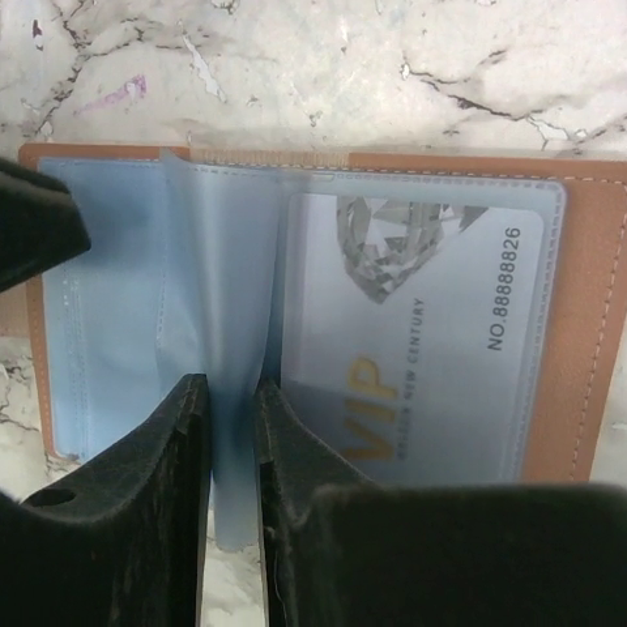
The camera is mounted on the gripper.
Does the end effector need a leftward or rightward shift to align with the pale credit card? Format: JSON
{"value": "right"}
